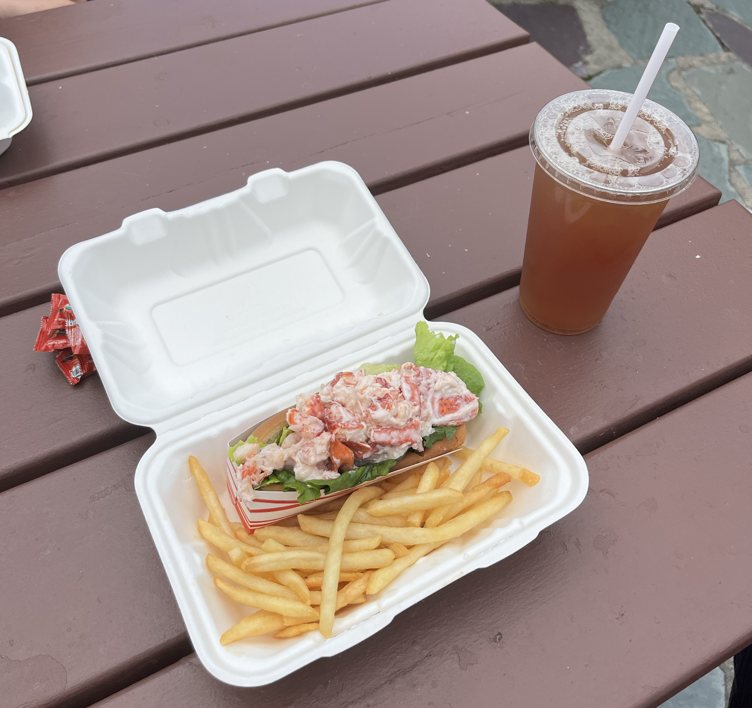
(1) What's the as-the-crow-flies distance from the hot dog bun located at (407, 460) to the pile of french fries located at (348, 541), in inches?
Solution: about 2.4 in
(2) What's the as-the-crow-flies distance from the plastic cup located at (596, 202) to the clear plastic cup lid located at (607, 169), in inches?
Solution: about 0.7 in
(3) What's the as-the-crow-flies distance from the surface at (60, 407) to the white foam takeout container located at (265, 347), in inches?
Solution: about 5.1 in
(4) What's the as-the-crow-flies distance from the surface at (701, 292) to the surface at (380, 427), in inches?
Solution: about 10.3 in
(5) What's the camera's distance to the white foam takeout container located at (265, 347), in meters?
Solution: about 0.527 m
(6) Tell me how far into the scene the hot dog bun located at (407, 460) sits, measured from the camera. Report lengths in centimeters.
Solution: about 46.5 cm
